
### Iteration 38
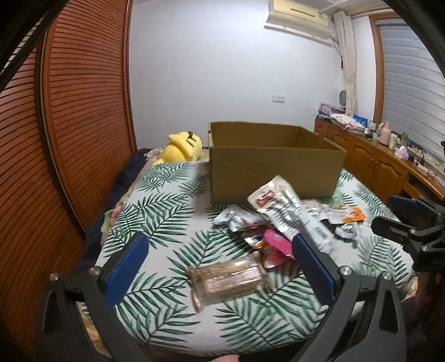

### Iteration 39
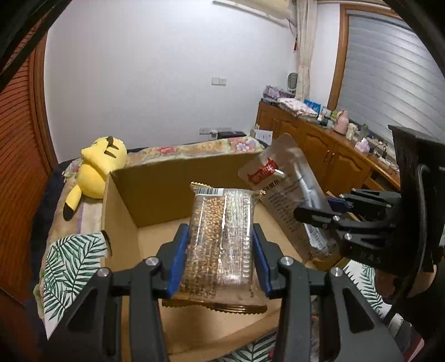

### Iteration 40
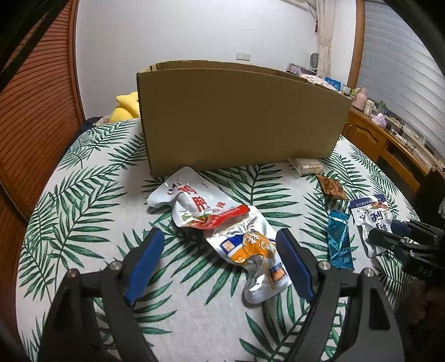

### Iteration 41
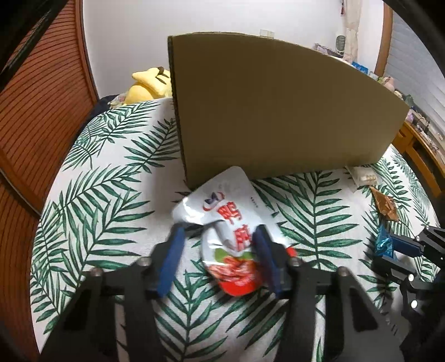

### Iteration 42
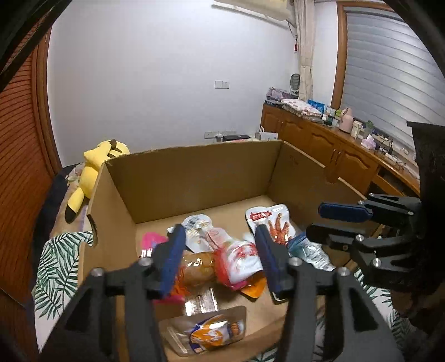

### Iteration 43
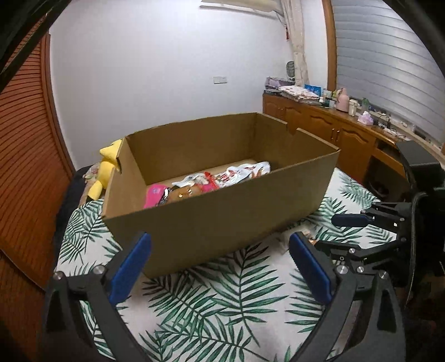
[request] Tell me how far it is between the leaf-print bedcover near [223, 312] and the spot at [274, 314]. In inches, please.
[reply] 2.4 in
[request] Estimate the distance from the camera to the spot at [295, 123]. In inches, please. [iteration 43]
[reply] 65.3 in
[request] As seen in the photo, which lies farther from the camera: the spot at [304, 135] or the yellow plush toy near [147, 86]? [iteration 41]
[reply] the yellow plush toy near [147, 86]
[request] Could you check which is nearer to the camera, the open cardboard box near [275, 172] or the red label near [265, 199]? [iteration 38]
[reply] the red label
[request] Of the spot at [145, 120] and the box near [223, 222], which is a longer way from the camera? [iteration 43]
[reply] the spot at [145, 120]
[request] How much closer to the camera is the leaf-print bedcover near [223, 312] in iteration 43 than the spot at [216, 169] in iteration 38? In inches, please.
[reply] 5.8 in
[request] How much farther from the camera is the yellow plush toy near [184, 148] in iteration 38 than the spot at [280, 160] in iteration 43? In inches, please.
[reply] 24.7 in
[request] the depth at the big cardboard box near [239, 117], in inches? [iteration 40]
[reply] 6.8 in
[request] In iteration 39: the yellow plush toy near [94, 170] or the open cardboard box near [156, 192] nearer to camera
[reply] the open cardboard box
